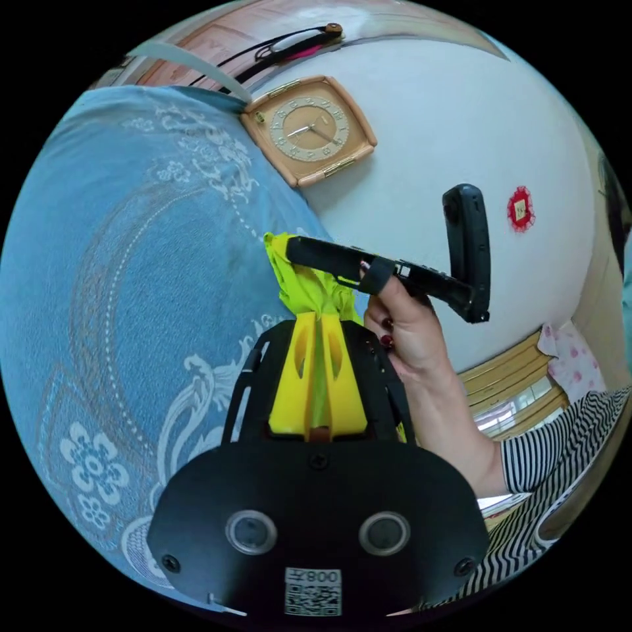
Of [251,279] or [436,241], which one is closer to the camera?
[251,279]

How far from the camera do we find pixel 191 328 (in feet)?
0.424

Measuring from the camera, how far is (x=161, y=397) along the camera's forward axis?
0.087 m

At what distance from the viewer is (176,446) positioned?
0.261 feet

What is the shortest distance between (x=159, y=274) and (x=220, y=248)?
0.092 metres

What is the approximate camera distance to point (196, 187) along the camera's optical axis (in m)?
0.174

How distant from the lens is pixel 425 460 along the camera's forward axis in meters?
0.044

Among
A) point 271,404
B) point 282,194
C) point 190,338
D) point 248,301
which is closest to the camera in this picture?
point 271,404

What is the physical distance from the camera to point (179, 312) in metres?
0.123

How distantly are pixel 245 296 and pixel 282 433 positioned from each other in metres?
0.174

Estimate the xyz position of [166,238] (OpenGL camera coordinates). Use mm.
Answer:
(-143, 77, -126)

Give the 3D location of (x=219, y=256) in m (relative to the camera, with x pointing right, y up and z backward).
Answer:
(-0.114, 0.075, -0.185)

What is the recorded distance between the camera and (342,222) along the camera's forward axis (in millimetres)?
796

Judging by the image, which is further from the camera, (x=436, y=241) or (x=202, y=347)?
(x=436, y=241)

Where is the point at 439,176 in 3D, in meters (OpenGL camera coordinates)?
(0.558, 0.674, -0.588)

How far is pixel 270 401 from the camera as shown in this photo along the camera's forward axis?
0.070 m

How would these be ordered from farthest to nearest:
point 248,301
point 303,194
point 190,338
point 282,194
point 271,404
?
point 303,194 → point 282,194 → point 248,301 → point 190,338 → point 271,404

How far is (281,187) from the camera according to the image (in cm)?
48.1

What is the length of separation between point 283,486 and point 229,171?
424 mm

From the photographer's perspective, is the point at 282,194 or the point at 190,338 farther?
the point at 282,194

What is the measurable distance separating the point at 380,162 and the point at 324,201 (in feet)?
1.011

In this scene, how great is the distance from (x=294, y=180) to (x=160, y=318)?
2.250 ft

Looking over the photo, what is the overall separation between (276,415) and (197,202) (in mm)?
253
